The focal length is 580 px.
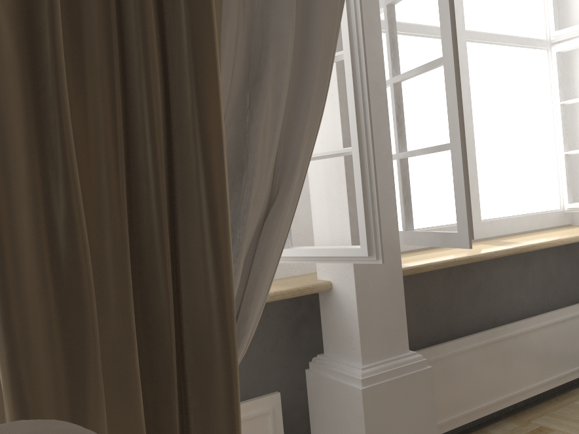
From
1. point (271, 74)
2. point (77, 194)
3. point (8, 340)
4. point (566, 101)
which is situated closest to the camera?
point (8, 340)

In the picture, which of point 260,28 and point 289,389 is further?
point 289,389

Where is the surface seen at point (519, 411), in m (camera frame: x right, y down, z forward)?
(1.07, 0.90, 2.72)

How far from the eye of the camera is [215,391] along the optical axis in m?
1.04

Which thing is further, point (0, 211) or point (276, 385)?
point (276, 385)

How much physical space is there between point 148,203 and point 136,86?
21 centimetres

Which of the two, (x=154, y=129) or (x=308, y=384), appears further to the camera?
(x=308, y=384)

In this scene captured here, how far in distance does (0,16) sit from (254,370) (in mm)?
1464

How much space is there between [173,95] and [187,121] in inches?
2.3

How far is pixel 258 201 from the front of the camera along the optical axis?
121 cm

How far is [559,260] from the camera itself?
9.77 feet

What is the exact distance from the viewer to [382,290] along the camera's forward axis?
1858 mm

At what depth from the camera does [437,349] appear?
7.69 feet

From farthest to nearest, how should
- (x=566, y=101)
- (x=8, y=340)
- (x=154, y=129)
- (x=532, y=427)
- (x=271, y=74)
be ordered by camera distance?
(x=566, y=101) > (x=532, y=427) > (x=271, y=74) > (x=154, y=129) > (x=8, y=340)

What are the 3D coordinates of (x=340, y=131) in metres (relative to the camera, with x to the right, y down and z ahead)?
(0.16, -0.26, 1.79)

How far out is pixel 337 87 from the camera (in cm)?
178

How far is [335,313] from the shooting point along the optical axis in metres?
1.90

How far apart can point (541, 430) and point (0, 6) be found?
2.55m

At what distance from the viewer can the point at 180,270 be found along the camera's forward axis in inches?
42.0

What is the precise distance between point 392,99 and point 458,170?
1.42ft

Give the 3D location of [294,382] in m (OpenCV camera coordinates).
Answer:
(0.02, 0.60, 2.10)

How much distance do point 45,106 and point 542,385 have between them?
101 inches

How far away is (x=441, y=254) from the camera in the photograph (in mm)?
2393
